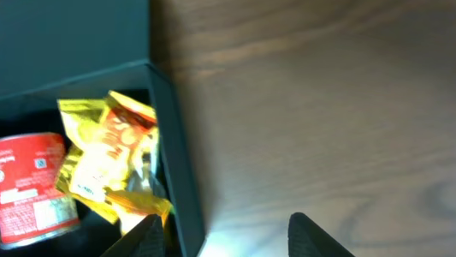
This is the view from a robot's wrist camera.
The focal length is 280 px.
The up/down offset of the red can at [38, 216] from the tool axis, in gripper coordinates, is 10.4 cm down.
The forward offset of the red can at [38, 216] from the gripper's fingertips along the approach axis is 12.5 cm.
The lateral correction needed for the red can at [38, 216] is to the left.
